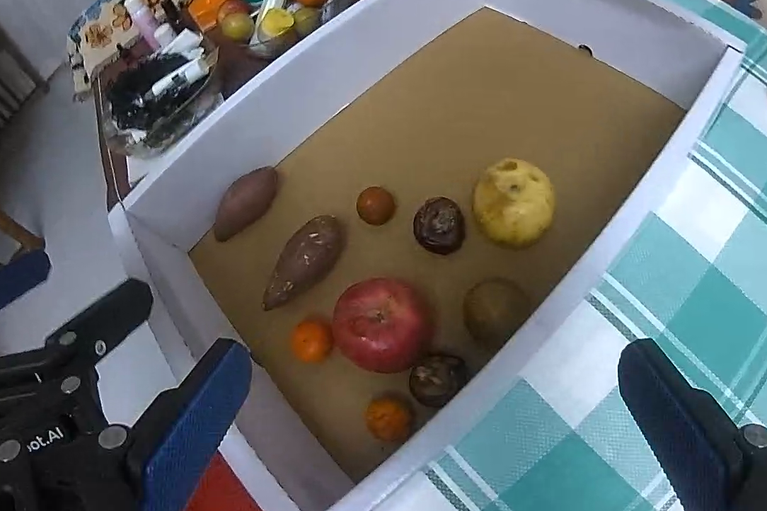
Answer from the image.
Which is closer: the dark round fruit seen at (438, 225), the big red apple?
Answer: The big red apple
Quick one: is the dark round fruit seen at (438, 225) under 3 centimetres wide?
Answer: No
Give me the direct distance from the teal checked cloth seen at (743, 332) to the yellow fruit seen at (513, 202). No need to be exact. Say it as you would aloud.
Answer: Twenty-two centimetres
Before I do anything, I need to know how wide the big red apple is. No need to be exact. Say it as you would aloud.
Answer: Seven centimetres
